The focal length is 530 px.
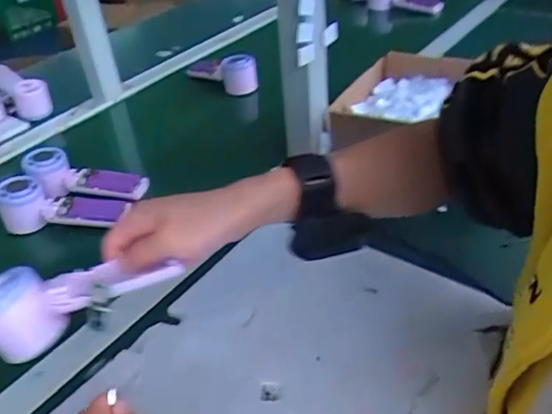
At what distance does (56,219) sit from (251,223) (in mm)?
314

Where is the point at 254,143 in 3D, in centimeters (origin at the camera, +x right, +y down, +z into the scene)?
(-4.1, -12.0, 100.0)

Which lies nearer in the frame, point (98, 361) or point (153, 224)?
point (153, 224)

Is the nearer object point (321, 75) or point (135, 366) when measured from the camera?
point (135, 366)

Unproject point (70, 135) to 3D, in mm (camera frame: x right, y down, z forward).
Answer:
(-361, -127, 905)

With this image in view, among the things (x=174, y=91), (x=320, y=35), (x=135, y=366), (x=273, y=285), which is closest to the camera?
(x=135, y=366)

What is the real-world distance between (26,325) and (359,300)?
11.46 inches

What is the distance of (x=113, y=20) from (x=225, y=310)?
5.423ft

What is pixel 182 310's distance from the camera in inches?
19.66

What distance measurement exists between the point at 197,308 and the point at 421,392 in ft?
0.685

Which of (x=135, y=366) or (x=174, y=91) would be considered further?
(x=174, y=91)

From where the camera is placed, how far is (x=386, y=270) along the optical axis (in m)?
0.524

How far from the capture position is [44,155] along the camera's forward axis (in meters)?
0.683

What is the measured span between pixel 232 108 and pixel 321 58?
0.302m

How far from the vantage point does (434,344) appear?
0.461 metres

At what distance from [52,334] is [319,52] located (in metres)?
0.450

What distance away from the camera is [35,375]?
45.9cm

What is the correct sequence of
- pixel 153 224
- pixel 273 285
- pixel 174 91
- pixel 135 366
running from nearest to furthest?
1. pixel 153 224
2. pixel 135 366
3. pixel 273 285
4. pixel 174 91

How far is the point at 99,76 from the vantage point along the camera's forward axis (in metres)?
0.897

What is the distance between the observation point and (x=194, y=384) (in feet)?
1.441

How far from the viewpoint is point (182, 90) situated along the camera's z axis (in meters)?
1.001

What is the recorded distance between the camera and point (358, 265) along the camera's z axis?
20.50 inches

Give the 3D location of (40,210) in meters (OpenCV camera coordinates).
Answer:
(-0.287, 0.005, 0.626)
